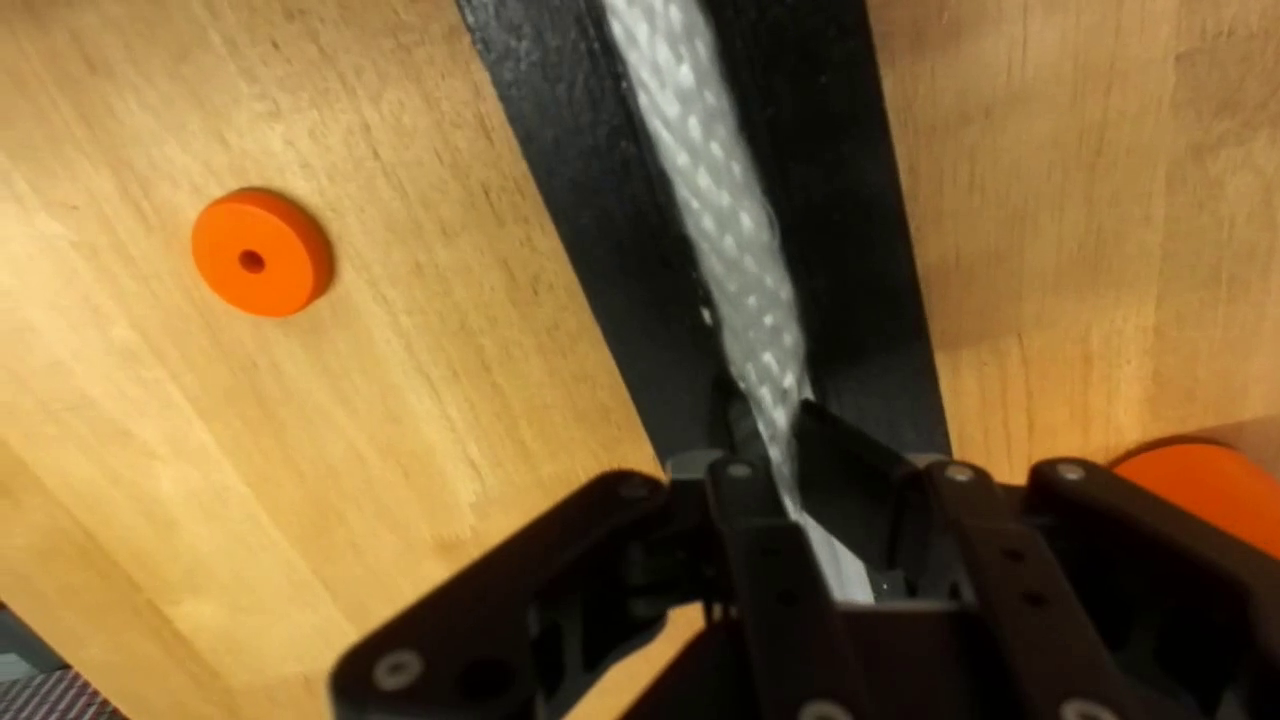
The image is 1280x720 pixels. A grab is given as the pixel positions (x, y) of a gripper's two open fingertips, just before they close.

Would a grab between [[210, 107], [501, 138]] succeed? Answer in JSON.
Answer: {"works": false, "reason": "misses"}

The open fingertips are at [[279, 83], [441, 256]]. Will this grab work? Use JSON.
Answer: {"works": false, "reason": "misses"}

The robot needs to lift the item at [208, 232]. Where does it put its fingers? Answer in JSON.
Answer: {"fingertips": [[186, 167], [344, 325]]}

